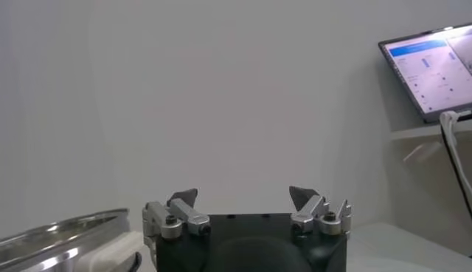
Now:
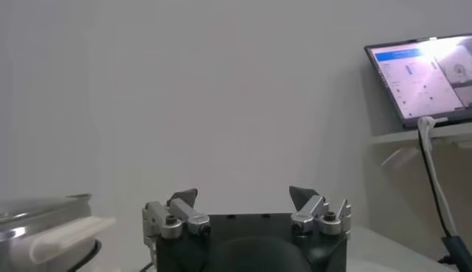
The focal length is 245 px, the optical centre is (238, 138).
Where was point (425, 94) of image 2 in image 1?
[444, 87]
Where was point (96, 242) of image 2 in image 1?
[136, 255]
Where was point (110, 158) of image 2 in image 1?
[136, 171]
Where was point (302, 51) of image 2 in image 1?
[315, 52]
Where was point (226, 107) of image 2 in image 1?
[243, 114]
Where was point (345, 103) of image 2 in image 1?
[361, 101]
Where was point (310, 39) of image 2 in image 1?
[321, 40]
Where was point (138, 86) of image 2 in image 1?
[157, 99]
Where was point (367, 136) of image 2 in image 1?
[386, 132]
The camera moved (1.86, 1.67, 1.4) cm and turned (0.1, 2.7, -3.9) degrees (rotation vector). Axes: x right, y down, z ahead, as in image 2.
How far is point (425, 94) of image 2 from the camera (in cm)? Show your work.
Same point in image 1: (444, 87)
Lens distortion: small
With the camera's turn undone = (444, 87) rotated by (-0.1, -2.7, 3.9) degrees = (428, 103)
Shift in y = 103 − 94 = 9 px, too small to triangulate
Estimated depth ≈ 57.0 cm
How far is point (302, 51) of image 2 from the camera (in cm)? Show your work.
Same point in image 1: (315, 52)
Lens distortion: small
With the camera's turn undone = (315, 52) rotated by (-0.1, -2.7, 3.9) degrees = (308, 59)
Shift in y = 59 − 51 = 8 px, too small to triangulate
Estimated depth ≈ 63.8 cm
